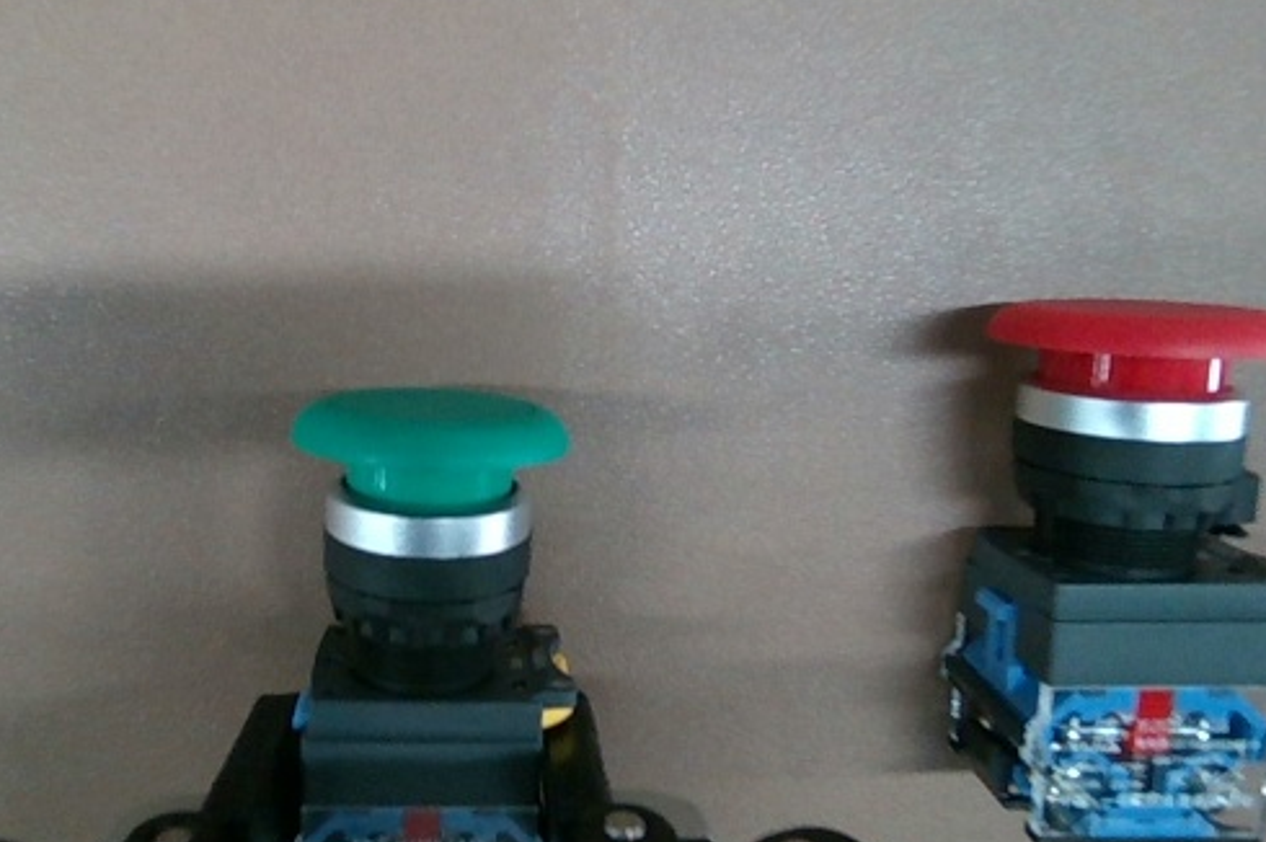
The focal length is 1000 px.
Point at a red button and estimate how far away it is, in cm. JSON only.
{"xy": [1104, 347], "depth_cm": 13.8}
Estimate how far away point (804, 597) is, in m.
0.168
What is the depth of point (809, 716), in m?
0.170
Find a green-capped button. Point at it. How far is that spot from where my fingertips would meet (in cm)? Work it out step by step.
Where the fingertips would meet: pixel (420, 747), depth ~ 16.4 cm
Green-capped button: pixel (419, 450), depth ~ 12.7 cm
Ahead = object depth - fingertip depth = 12.7 - 16.4 = -3.7 cm
Right of the fingertips ~ 0.2 cm
Down from the fingertips ~ -5.1 cm
Total distance = sqrt(ahead**2 + right**2 + down**2) = sqrt((-3.7)**2 + 0.2**2 + (-5.1)**2) = 6.3 cm
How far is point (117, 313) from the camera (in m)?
0.165
